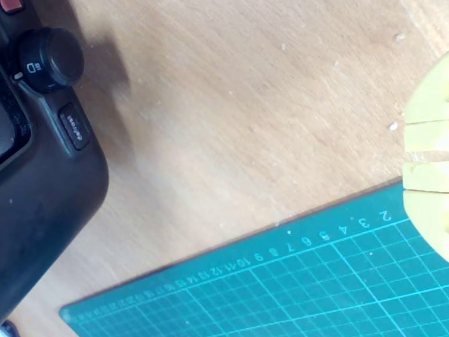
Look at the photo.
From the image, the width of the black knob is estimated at 1.5 inches.
